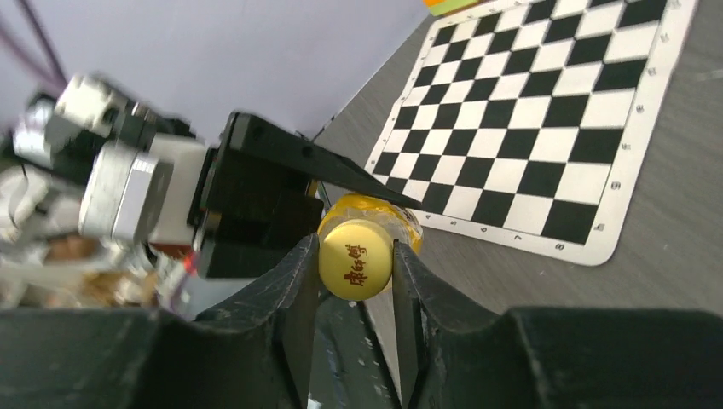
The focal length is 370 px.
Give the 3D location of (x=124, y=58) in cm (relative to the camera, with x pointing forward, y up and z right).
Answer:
(60.4, 24.4, -39.5)

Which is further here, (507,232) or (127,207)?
(507,232)

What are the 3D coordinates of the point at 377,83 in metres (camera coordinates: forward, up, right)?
(0.629, 0.208, 0.023)

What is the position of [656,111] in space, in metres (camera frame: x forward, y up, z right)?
(0.299, 0.077, 0.240)

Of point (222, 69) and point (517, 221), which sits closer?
point (517, 221)

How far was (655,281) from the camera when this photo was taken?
0.253m

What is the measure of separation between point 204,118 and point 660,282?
0.711 meters

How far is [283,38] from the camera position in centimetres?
65.1

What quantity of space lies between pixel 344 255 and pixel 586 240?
0.827 feet

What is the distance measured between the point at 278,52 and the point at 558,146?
51.5cm

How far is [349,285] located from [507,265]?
0.900 feet

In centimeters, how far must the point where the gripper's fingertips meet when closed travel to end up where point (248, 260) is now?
9.0

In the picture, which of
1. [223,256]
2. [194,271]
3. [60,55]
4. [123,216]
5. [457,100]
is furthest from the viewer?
[194,271]

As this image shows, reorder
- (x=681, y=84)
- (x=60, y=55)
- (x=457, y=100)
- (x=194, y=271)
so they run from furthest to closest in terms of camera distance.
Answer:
(x=194, y=271) > (x=60, y=55) > (x=457, y=100) > (x=681, y=84)

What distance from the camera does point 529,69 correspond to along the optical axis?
41.0 centimetres

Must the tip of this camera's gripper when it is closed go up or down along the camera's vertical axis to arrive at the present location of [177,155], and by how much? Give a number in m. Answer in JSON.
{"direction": "up", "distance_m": 0.044}

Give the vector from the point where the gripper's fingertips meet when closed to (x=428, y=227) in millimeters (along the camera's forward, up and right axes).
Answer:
(265, -7, 76)

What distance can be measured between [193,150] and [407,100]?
0.393 m

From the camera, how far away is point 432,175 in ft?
1.454

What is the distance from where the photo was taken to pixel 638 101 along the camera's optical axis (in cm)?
31.2

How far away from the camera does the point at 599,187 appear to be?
0.995 feet

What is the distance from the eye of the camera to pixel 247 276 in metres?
0.213

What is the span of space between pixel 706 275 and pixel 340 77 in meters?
0.630

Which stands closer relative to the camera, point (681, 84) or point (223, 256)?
point (223, 256)

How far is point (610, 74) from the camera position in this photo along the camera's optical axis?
1.118ft

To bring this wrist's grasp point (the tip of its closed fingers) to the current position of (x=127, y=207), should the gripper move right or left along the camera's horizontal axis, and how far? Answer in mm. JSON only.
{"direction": "left", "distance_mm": 100}

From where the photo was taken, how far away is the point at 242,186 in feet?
0.723
